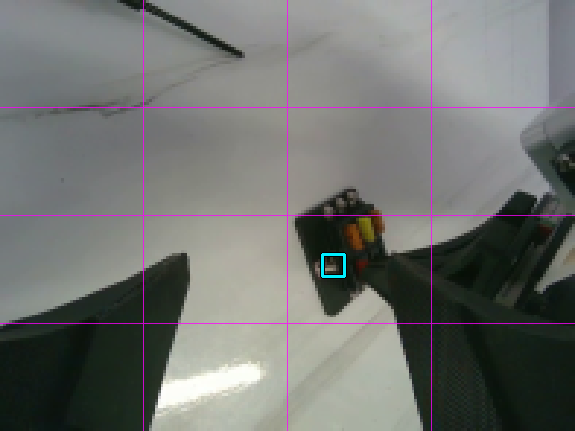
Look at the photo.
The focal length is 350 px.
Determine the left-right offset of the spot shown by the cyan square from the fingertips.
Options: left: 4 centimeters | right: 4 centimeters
right: 4 centimeters
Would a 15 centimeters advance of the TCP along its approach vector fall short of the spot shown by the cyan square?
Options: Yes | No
No
